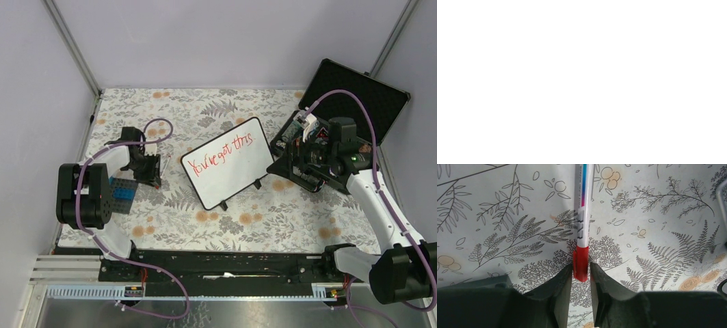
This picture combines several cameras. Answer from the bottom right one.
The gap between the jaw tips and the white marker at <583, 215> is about 2 in.
